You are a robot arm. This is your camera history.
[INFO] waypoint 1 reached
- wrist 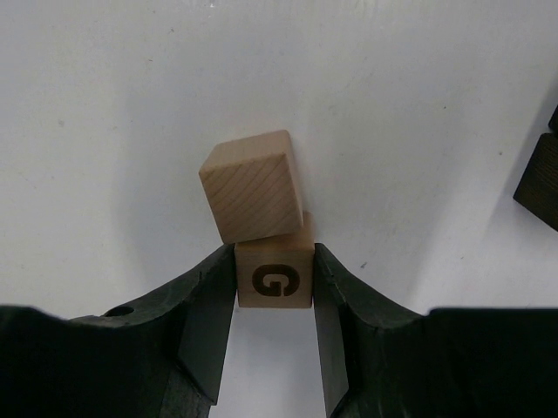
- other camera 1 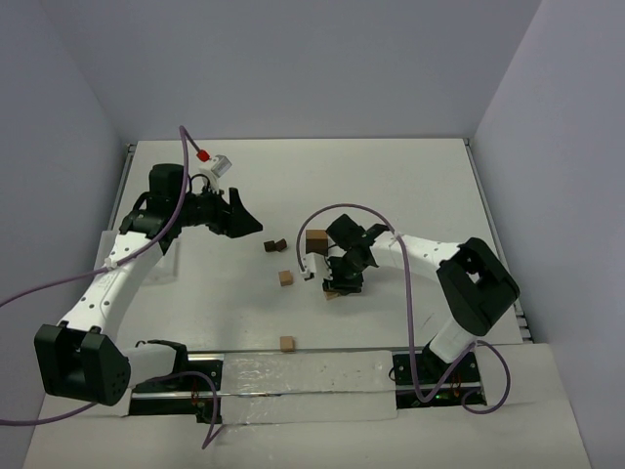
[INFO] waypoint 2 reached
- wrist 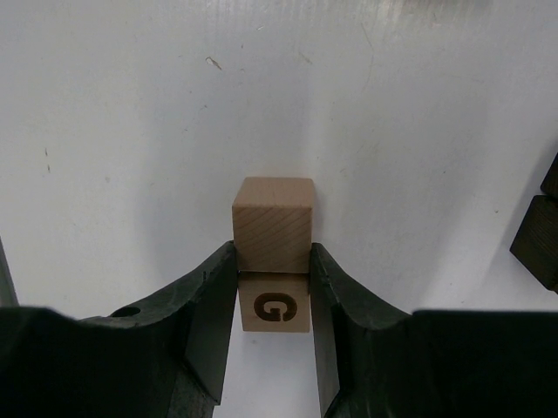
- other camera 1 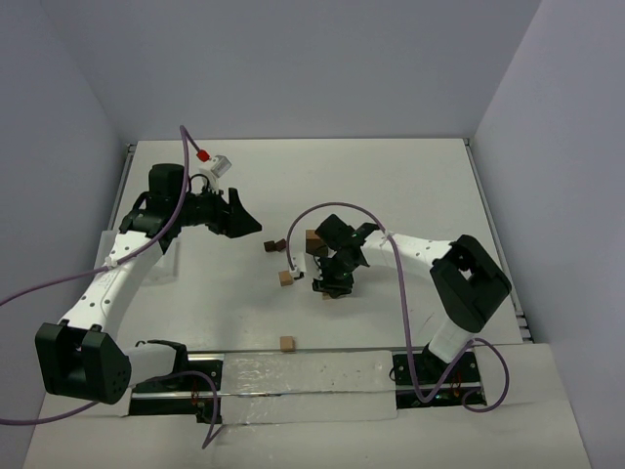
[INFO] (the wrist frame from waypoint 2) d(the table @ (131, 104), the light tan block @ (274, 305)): 102 mm
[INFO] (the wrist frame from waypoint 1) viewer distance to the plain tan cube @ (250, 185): 114 mm
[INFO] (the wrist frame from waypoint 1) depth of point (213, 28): 119 mm
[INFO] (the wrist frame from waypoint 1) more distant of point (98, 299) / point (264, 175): point (98, 299)
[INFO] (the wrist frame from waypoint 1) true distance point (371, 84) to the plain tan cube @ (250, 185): 59 mm
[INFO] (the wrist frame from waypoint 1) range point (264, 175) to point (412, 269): 95 mm
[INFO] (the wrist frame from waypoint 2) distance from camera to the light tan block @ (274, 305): 143 mm
